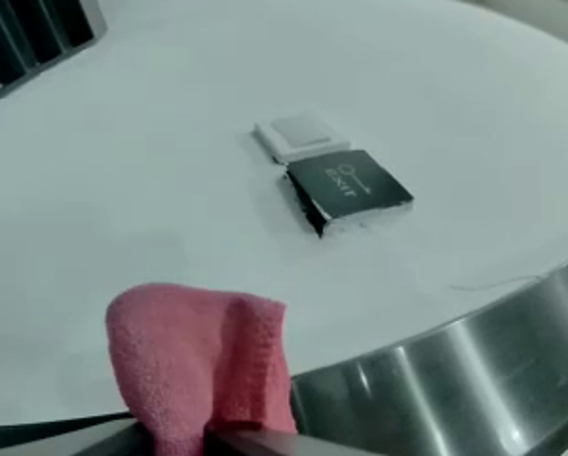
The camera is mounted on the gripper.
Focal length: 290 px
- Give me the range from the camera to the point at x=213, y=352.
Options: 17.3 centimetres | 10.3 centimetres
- 10.3 centimetres
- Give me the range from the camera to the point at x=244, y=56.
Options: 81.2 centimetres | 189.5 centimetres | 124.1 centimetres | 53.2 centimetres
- 53.2 centimetres
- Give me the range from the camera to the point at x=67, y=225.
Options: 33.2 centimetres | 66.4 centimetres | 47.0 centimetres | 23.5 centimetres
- 23.5 centimetres
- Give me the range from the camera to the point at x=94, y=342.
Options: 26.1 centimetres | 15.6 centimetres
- 15.6 centimetres
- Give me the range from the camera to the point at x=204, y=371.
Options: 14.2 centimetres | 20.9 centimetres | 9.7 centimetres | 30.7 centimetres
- 9.7 centimetres
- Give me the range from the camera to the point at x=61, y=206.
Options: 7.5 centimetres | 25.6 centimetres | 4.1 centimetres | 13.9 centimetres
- 25.6 centimetres
